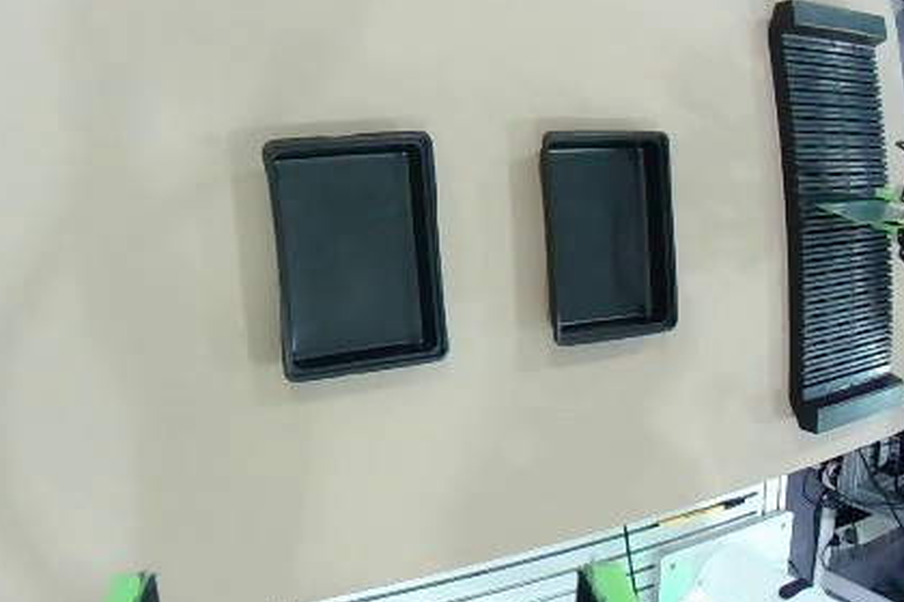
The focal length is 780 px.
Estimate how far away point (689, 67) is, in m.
0.70
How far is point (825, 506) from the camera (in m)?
2.02
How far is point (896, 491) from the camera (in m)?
1.78
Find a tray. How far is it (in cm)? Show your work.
Location: (351, 196)
Edge pixels: (346, 137), (368, 371)
Span in the image = √((368 - 346)² + (371 - 137)²) = 235 px
Actual span ≈ 18.9 cm
Distance = focal length × actual span / span in the image = 780 × 18.9 / 235 = 62.7 cm
